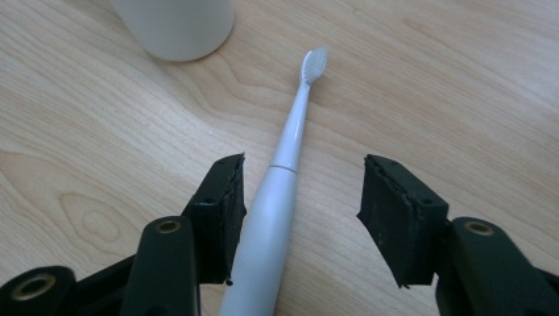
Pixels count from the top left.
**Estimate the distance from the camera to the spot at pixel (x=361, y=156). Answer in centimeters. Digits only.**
17.3

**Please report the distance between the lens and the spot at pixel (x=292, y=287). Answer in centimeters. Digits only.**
15.0

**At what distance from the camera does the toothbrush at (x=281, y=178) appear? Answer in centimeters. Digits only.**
15.2

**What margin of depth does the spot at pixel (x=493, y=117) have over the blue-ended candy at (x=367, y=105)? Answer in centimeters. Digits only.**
Blue-ended candy not found

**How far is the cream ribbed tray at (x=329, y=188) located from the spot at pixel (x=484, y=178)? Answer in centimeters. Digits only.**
Cream ribbed tray not visible

